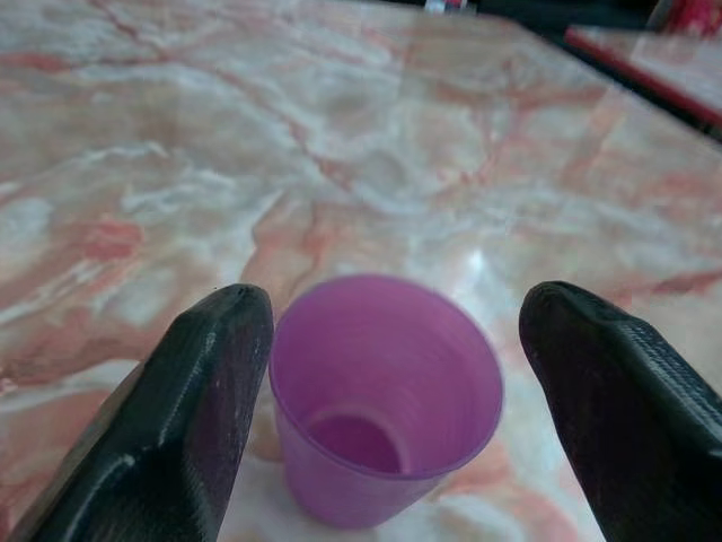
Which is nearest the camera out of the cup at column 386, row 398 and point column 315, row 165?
the cup at column 386, row 398
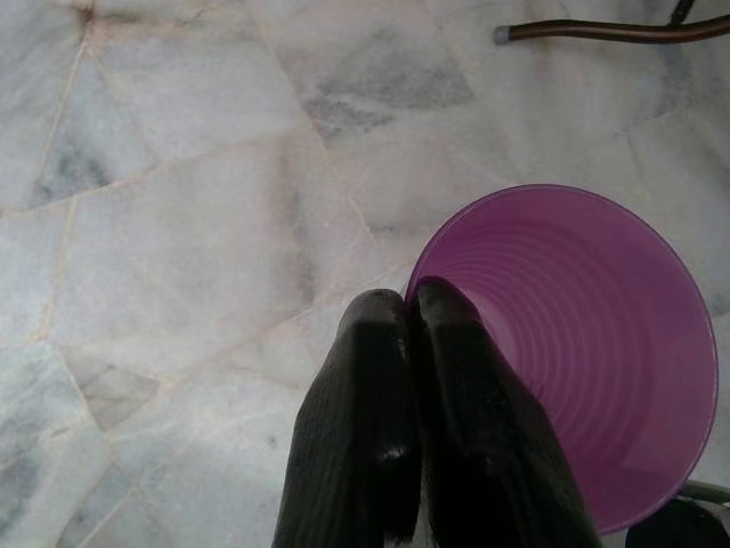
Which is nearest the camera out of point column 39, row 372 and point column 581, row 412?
point column 581, row 412
